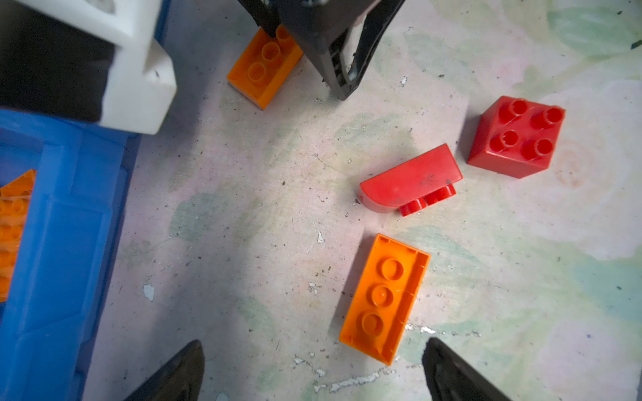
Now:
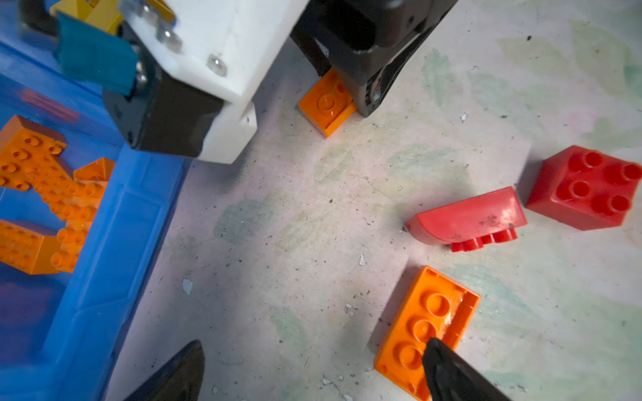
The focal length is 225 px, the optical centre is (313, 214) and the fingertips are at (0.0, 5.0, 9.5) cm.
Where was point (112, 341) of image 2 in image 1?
[72, 361]
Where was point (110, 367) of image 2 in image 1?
[80, 386]
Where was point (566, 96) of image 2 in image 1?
[497, 48]
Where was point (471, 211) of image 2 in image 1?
[410, 173]
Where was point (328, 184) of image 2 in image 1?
[279, 167]
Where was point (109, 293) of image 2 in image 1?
[58, 312]
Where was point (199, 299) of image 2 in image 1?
[163, 303]
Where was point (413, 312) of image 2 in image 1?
[371, 280]
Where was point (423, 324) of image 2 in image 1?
[381, 290]
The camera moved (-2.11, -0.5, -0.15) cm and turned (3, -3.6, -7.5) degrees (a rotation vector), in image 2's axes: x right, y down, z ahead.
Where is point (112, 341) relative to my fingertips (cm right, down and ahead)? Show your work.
Same point in image 1: (72, 361)
Lens distortion: small
With the camera's turn undone = (72, 361) rotated by (-3, 3.6, 7.5) degrees = (77, 337)
Shift in x = 77 - 112 = -35 px
Pixels from centre = 77 - 313 = -236 px
Depth = (focal length * move right - pixels from centre * move ahead) / shift = (225 * (-2.11) - (-236) * (-0.15)) / (-35) = (-474.75 - 35.4) / (-35) = -510.15 / (-35) = 14.6 cm
Right of the camera: about -13.1 cm
Down from the camera: about 7.7 cm
From the fingertips = (right, down, depth) - fingertips = (-13.1, 7.7, 14.6) - (0.0, 5.0, 9.5) = (-13.1, 2.7, 5.1) cm
If I closed now, would that point be between the fingertips? no
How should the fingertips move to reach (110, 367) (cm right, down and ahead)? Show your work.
Same point in image 1: (80, 386)
Lens distortion: small
With the camera's turn undone = (80, 386) rotated by (-3, 3.6, 7.5) degrees = (80, 363)
Shift in x = 80 - 110 = -30 px
Pixels from centre = 80 - 313 = -233 px
Depth = (focal length * move right - pixels from centre * move ahead) / shift = (225 * (-2.11) - (-233) * (-0.15)) / (-30) = (-474.75 - 34.95) / (-30) = -509.7 / (-30) = 17.0 cm
Right of the camera: about -15.4 cm
Down from the camera: about 10.8 cm
From the fingertips = (right, down, depth) - fingertips = (-15.4, 10.8, 17.0) - (0.0, 5.0, 9.5) = (-15.4, 5.8, 7.5) cm
If I closed now, would that point be between the fingertips? no
